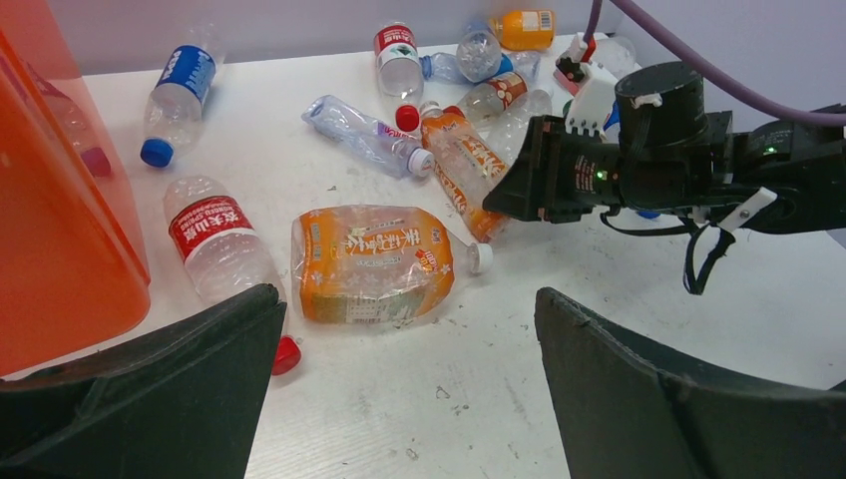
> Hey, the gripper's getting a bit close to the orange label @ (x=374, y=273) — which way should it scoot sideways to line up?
Left.
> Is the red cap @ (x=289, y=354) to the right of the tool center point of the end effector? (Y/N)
N.
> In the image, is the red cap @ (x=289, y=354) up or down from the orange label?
Down.
